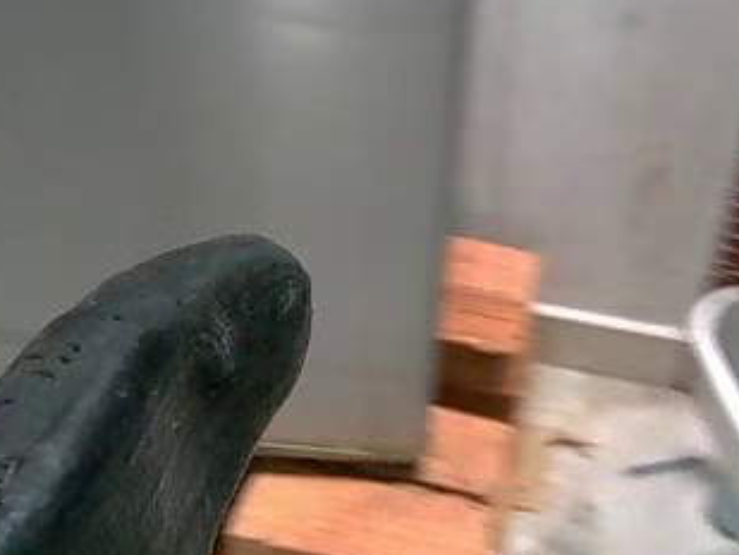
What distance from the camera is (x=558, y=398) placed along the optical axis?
3.833 feet

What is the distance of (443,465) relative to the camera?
838 mm

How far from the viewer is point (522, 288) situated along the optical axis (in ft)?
3.388

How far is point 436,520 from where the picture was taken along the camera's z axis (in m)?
0.800

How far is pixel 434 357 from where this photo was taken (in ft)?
2.488

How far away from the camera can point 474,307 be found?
100.6cm

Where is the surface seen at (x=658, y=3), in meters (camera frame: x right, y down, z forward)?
(0.292, -0.278, 0.931)

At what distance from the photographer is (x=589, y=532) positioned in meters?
1.002

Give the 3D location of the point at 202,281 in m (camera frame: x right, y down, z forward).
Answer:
(-0.014, 0.000, 0.086)

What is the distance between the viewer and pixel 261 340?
0.307 ft

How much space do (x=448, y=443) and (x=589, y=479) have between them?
279 millimetres

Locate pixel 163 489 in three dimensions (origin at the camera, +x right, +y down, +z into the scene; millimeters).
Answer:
(-15, 16, 75)

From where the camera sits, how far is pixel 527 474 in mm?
1068
